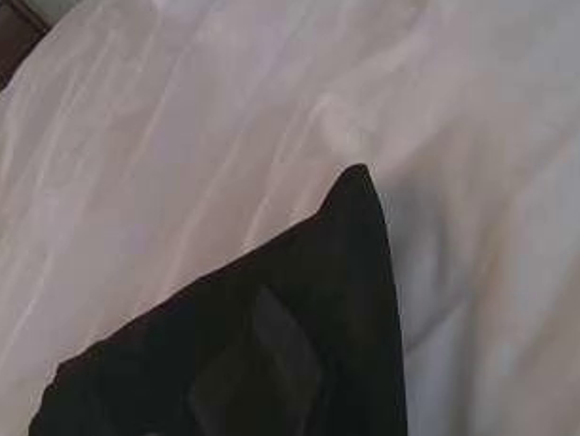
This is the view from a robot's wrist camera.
In this picture, how far from the camera is the point at x=543, y=342 (inches)? Answer in JSON.
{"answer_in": 8.7}
How far is the point at x=287, y=232 from where the picture was taken (inches)? Answer in JSON.
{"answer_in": 13.4}
For this image, determine the depth of the point at x=457, y=61. I need it in inches. Answer in JSON.
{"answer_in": 12.8}
Tell me whether the point at x=254, y=71 is closer to the camera than the point at x=442, y=220. Answer in JSON.
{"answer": false}
What's the distance from my viewpoint to the point at x=484, y=277 (inches)? Answer in JSON.
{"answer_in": 9.9}
Please tell me the depth of the point at x=281, y=429 as seen from the camera. I need it in inches. Answer in JSON.
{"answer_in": 10.0}
